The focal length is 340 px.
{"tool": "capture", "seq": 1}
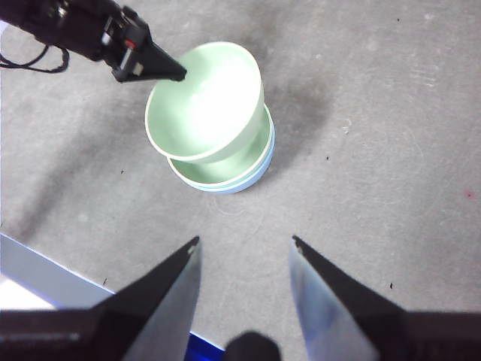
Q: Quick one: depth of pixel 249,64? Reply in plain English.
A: From the lens, pixel 249,64 is about 349mm away.
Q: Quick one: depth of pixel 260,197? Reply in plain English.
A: Seen from the camera, pixel 260,197 lies at a depth of 436mm.
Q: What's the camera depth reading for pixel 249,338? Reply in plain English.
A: Pixel 249,338 is at a depth of 91mm.
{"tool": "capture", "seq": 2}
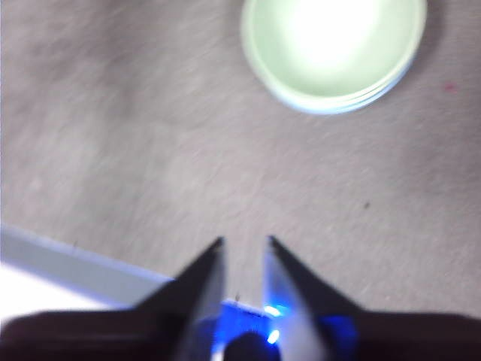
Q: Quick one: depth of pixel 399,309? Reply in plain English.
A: The distance between the lens and pixel 399,309 is 309mm.
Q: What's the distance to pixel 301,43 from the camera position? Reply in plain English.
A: The estimated depth of pixel 301,43 from the camera is 363mm.
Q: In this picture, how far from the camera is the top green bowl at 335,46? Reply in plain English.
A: Judging by eye, the top green bowl at 335,46 is 352mm from the camera.
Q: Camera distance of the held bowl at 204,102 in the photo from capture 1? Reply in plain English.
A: From where the picture was taken, the held bowl at 204,102 in the photo from capture 1 is about 400mm away.
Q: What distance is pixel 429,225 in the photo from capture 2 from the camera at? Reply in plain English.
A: Judging by eye, pixel 429,225 in the photo from capture 2 is 309mm from the camera.
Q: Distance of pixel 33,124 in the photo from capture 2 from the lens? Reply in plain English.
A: The depth of pixel 33,124 in the photo from capture 2 is 469mm.
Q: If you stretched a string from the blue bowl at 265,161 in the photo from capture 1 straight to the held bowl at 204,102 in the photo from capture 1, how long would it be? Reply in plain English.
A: The blue bowl at 265,161 in the photo from capture 1 and the held bowl at 204,102 in the photo from capture 1 sit about 101mm from each other.
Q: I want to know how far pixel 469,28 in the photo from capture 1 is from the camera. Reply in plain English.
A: Along the camera's viewing axis, pixel 469,28 in the photo from capture 1 is 450mm out.
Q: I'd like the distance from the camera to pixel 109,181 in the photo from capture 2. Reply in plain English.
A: Relative to the camera, pixel 109,181 in the photo from capture 2 sits at a depth of 421mm.
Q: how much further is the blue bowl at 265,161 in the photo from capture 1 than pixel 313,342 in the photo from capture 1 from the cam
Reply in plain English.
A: The front-to-back separation from pixel 313,342 in the photo from capture 1 back to the blue bowl at 265,161 in the photo from capture 1 is 292mm.
